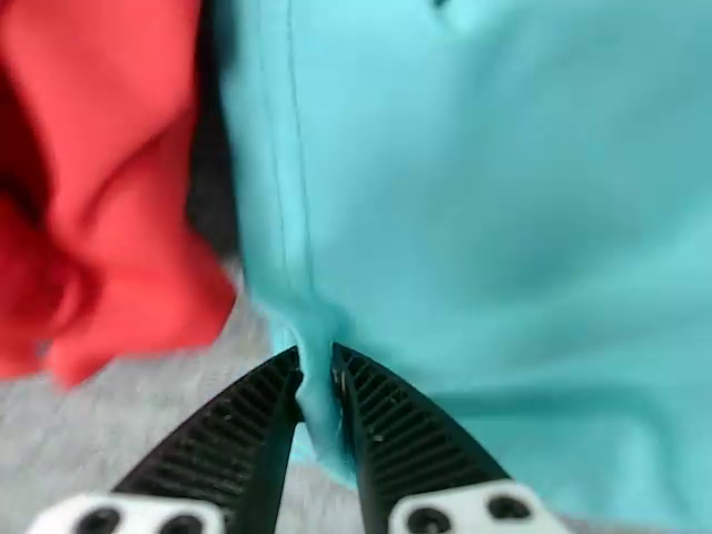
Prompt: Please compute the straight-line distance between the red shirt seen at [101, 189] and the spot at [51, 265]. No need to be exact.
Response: 2cm

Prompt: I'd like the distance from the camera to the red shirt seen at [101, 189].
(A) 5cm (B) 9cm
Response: (B)

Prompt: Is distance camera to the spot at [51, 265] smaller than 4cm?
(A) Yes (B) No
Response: (B)

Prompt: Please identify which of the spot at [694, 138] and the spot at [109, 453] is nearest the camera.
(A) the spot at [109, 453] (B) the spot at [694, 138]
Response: (B)

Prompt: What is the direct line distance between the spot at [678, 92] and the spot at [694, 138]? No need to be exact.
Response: 1cm

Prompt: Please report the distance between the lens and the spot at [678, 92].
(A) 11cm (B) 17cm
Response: (A)

